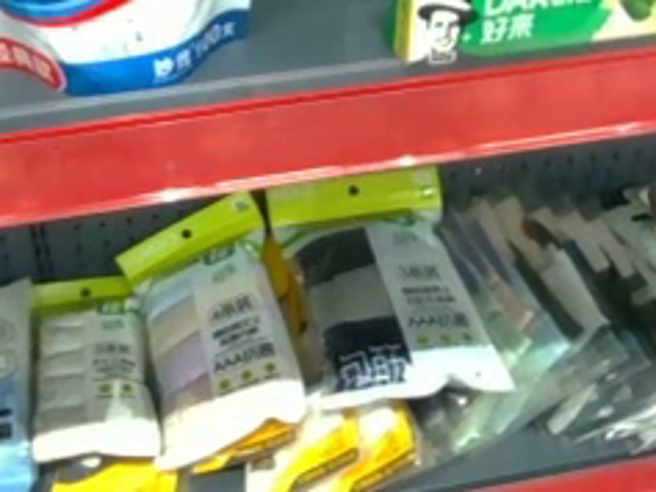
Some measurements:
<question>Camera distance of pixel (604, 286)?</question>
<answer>1132 mm.</answer>
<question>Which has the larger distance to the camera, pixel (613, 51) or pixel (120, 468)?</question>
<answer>Pixel (120, 468).</answer>
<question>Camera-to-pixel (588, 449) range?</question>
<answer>1099 mm.</answer>
